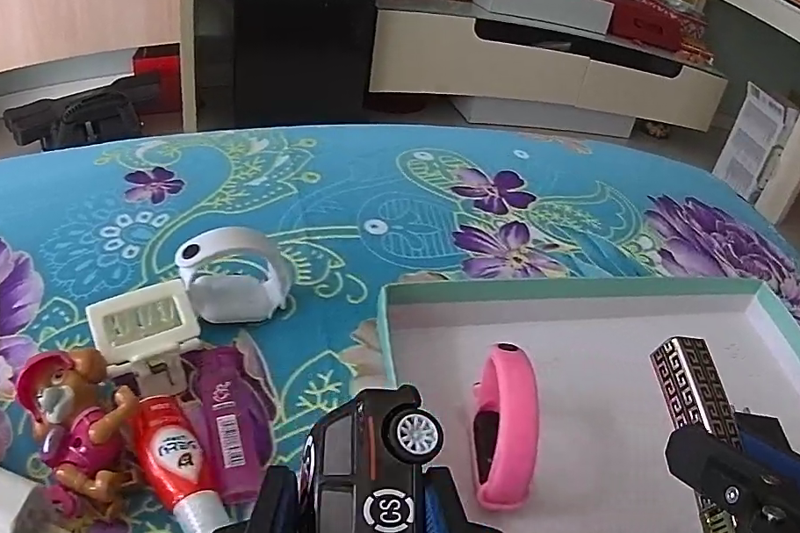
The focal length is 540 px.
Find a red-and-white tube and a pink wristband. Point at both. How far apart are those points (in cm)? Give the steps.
Red-and-white tube: at (168, 448), depth ≈ 20.7 cm
Pink wristband: at (505, 396), depth ≈ 19.7 cm
Offset across the image ≈ 13.4 cm
Depth offset = 20.7 − 19.7 = 1.0 cm
Total distance = √(offset across the image² + depth offset²) = √(13.4² + 1.0²) = 13.4 cm
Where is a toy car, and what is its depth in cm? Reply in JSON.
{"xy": [363, 459], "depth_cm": 11.4}
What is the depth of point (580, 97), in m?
1.394
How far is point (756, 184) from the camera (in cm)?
137.6
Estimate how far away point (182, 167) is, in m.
0.364
